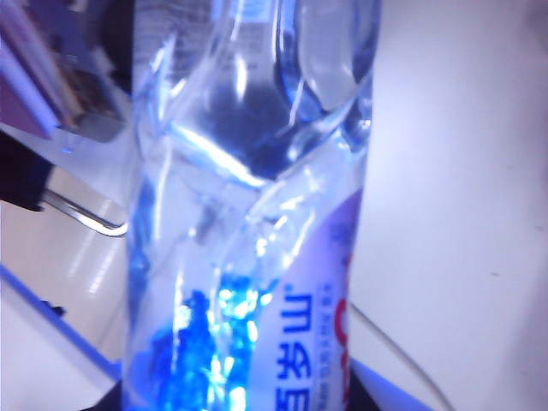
1. What is the distance between the camera and the point at (497, 116)? A rough figure will do. Tell me briefly.
About 15 inches.
2. The point at (43, 133) is how far from the camera? A rough figure will do. Tell me briefly.
Maybe 15 inches.
3. Could you estimate how far the point at (461, 35) is from the camera? A rough figure will do. Answer in a sentence.
That's 15 inches.
4. What is the depth value of the point at (402, 300)? A rough figure will do. Tell me briefly.
Looks like 15 inches.
5. Which is at a greater distance from the camera, the point at (32, 257) or the point at (416, 39)? Answer in a sentence.
It's the point at (32, 257).
6. the depth at the point at (109, 197)? A rough figure will do. Answer in a sentence.
The point at (109, 197) sits about 19 inches away.
7. Next, the distance between the point at (497, 116) and the point at (32, 257). A rough figure will do. Tell me briefly.
Approximately 67 inches.
